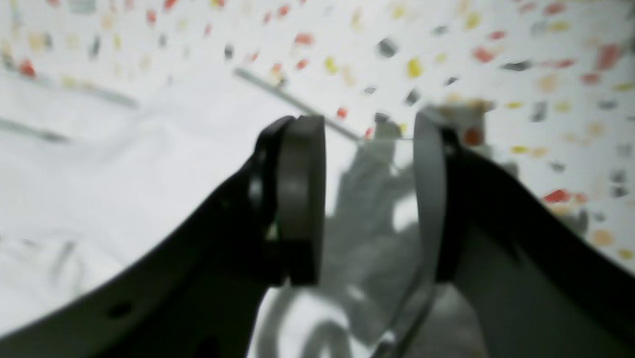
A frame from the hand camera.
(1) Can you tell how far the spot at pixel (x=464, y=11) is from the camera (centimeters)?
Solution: 27.1 centimetres
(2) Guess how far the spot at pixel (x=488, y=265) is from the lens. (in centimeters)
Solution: 7.7 centimetres
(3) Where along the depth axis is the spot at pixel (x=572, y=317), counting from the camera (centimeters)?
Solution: 5.2 centimetres
